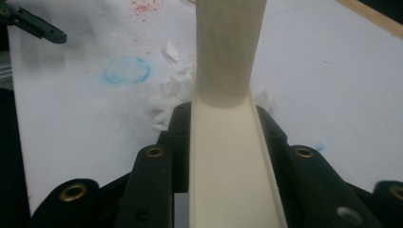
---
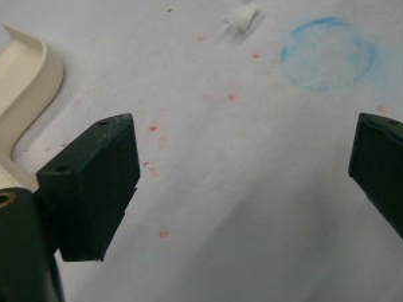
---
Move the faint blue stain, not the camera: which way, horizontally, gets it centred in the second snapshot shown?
left
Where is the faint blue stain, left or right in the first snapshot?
left
